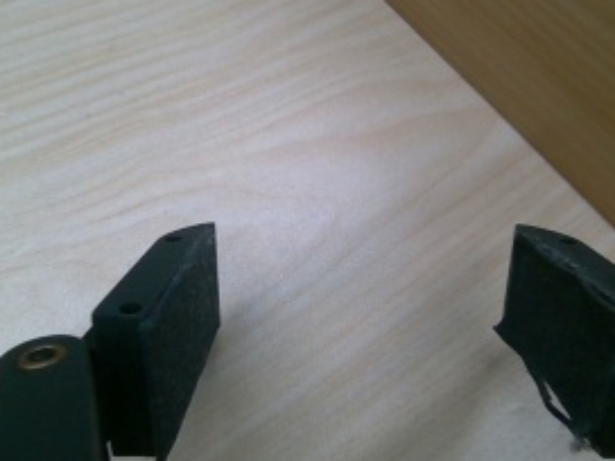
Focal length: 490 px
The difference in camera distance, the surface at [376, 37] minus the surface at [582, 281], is 8.5 cm.
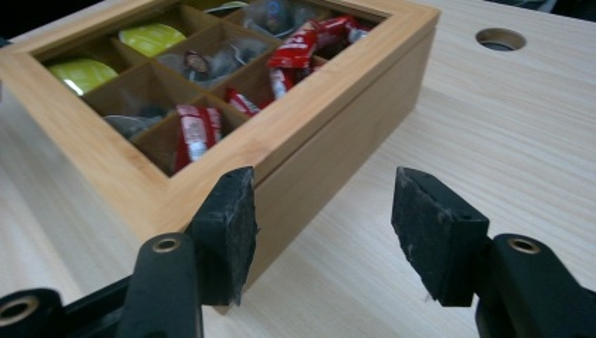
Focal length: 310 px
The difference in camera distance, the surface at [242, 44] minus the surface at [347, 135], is 4.1 cm.
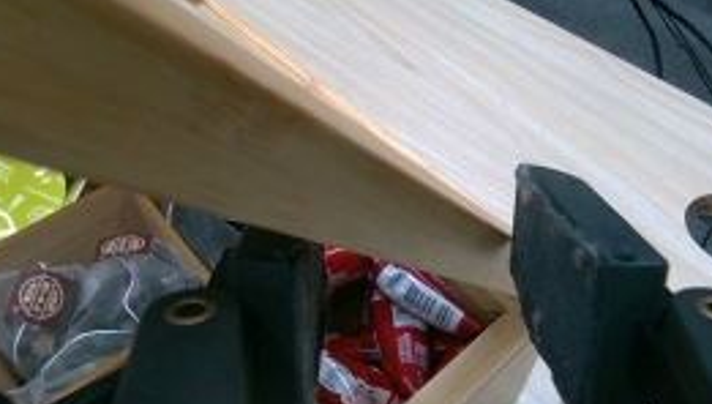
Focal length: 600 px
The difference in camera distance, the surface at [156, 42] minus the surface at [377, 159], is -2.5 cm.
